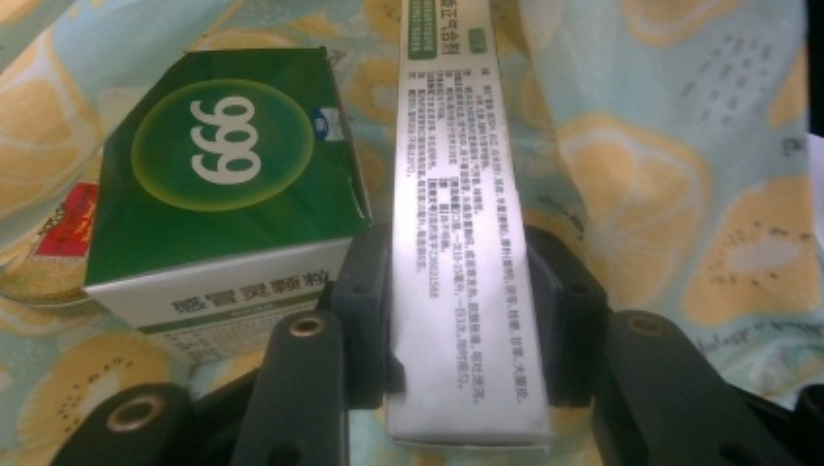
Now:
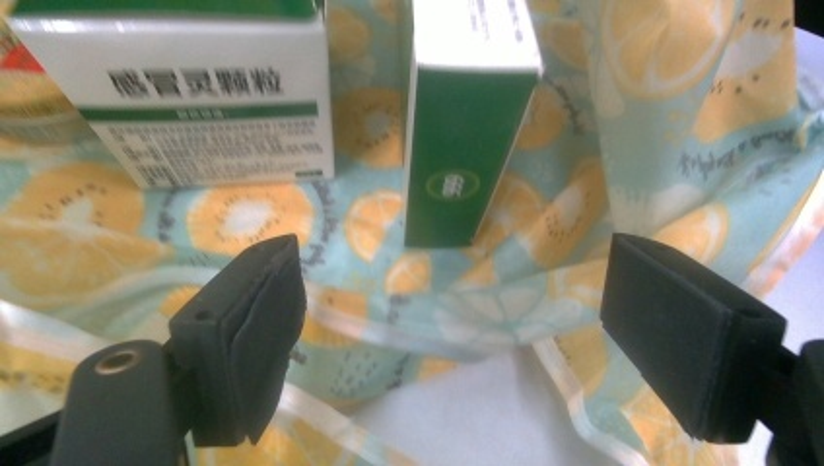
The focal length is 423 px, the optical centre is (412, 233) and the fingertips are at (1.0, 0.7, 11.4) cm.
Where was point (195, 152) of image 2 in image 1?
[243, 334]
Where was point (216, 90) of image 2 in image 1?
[270, 292]
